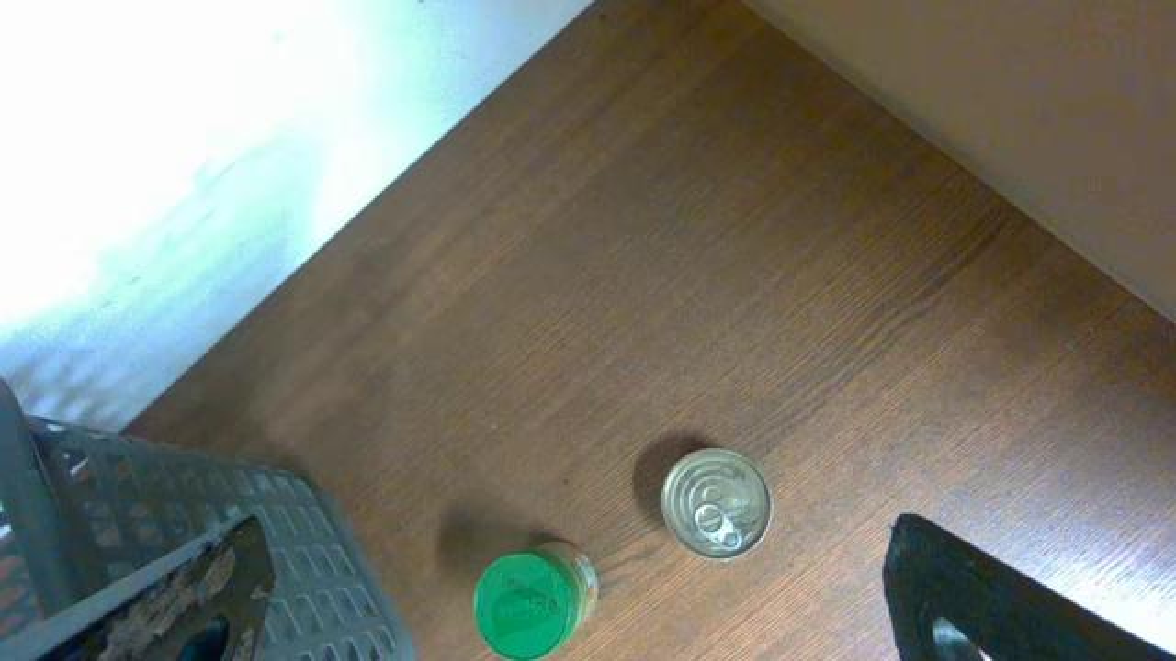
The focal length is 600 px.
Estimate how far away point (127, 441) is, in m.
0.343
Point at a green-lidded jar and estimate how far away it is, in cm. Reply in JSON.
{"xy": [537, 593], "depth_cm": 37.9}
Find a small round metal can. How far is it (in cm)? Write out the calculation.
Location: (717, 496)
Endpoints: (716, 448), (716, 559)
Size in pixels = 559 - 448 = 111 px
True size ~ 7.4 cm
Distance = focal length * true size / size in pixels = 600 * 7.4 / 111 = 40.0 cm
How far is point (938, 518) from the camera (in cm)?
40.8
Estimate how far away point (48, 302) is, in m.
0.447
